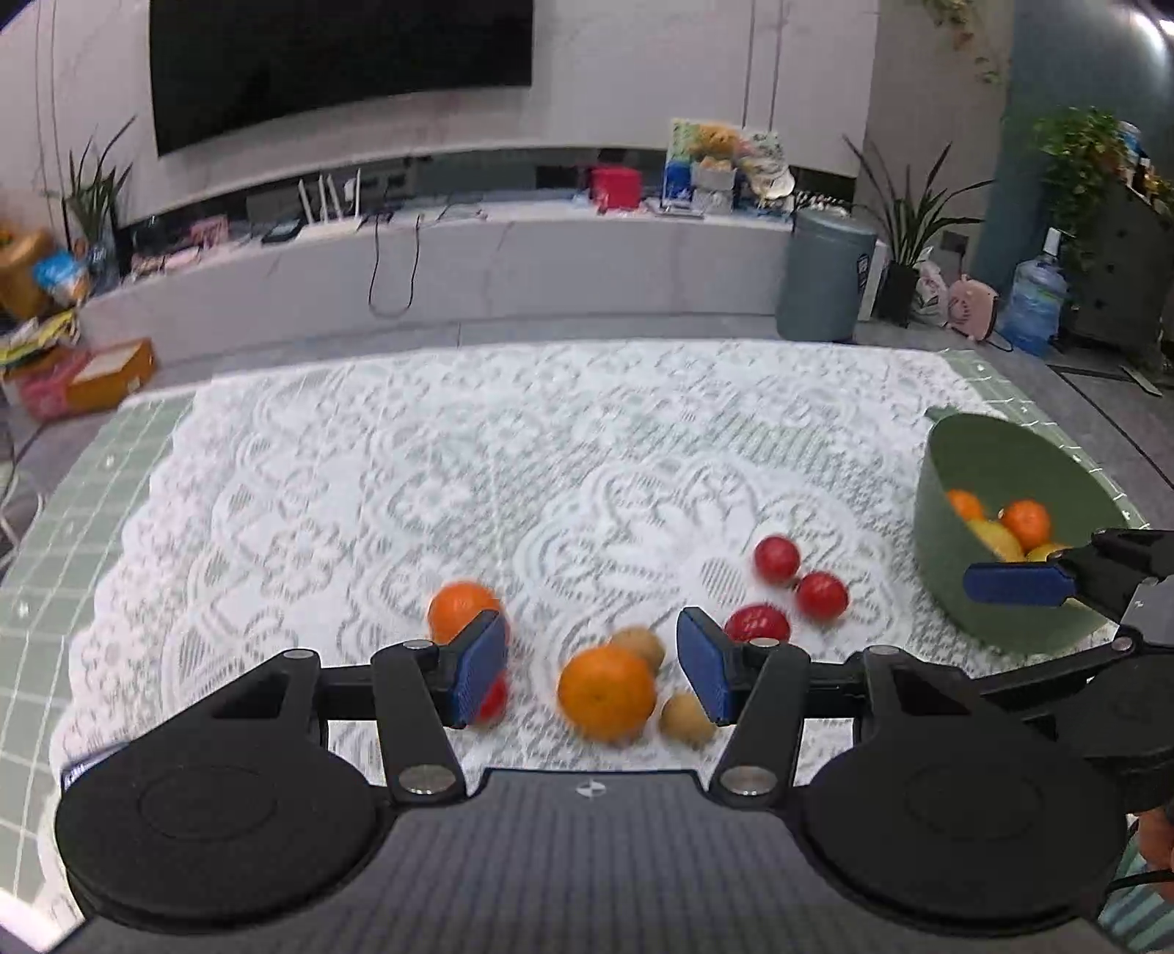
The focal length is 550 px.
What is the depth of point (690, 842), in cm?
5.1
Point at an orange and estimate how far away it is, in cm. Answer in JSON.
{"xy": [605, 687], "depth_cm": 23.2}
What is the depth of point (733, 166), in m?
1.482
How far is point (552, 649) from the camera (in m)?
0.287
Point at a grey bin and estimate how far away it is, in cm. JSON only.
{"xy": [829, 249], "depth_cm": 132.0}
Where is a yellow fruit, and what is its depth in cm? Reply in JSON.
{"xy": [637, 641], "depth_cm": 26.8}
